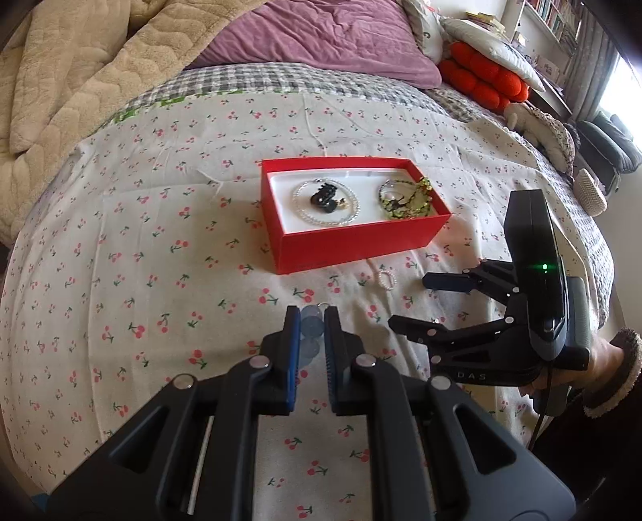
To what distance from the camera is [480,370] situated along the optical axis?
112 millimetres

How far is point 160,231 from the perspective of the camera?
0.217 metres

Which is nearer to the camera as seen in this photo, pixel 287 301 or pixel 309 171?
pixel 287 301

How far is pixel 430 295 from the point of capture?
0.770ft

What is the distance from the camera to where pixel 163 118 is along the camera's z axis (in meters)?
0.294

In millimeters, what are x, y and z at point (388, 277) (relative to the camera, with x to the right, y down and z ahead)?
(76, 25, 234)

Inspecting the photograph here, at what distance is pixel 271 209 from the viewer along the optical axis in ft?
0.664

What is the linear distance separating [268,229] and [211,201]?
7.5 cm

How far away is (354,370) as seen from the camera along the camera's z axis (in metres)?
0.074

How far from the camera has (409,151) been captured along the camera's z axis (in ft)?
1.162

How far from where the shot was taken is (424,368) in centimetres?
18.7

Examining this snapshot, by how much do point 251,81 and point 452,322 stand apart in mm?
479

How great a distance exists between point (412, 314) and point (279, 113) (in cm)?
34.3

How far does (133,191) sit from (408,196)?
0.324m

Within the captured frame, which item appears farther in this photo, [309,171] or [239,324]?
[309,171]

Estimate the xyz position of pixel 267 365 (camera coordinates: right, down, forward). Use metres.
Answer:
(-0.014, 0.035, 0.071)

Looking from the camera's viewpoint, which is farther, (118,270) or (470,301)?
(470,301)
